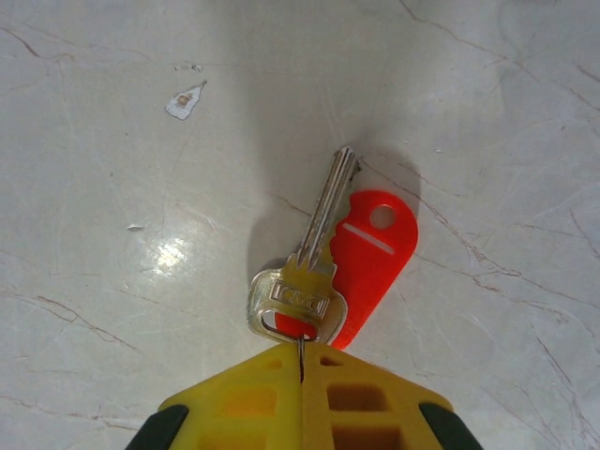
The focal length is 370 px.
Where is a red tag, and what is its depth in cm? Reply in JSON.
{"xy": [370, 255], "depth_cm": 9.1}
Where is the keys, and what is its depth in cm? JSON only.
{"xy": [302, 277], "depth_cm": 9.2}
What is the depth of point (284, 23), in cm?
8.1
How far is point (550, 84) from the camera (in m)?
0.079
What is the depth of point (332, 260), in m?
0.091
